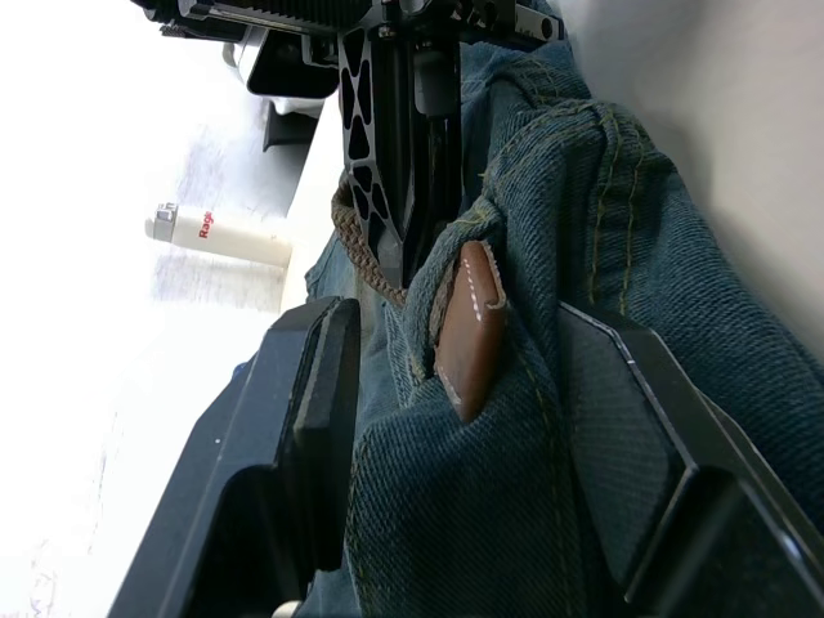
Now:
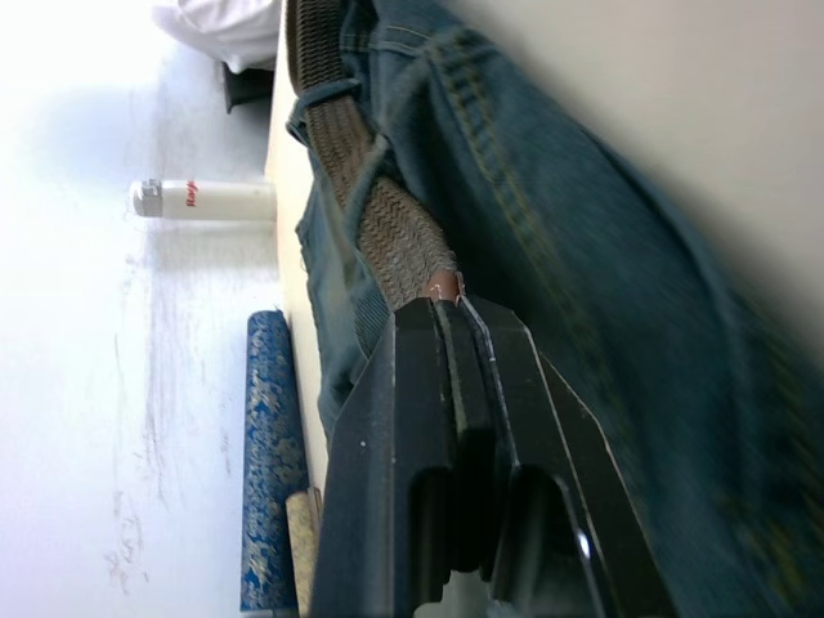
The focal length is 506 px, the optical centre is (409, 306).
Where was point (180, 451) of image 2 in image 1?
[126, 501]
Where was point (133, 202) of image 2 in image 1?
[145, 224]
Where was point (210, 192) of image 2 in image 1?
[226, 227]
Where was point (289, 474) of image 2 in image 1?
hidden
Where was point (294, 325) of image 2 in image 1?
hidden
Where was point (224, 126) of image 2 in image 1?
[257, 163]
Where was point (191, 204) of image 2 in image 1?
[203, 235]
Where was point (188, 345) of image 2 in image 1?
[165, 382]
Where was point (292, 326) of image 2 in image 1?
hidden
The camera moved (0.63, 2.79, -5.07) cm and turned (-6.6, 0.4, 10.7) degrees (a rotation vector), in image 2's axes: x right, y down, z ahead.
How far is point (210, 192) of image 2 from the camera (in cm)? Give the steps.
In image 1: (226, 227)
Lens distortion: small
Without the rotation = (226, 227) rotated by (6.6, -0.4, -10.7) degrees = (201, 203)
Parallax in y = 203 - 192 = 11 px
Pixels from centre = 203 - 306 = -103 px
Depth = (focal length × move down - pixels from centre × move ahead) / parallax = (506 × 2.79 - (-103) × (-5.07)) / 11 = (1411.74 - 522.21) / 11 = 889.53 / 11 = 80.9 cm
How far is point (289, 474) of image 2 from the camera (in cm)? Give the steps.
In image 1: hidden, so can't triangulate
Depth ≈ 62.1 cm
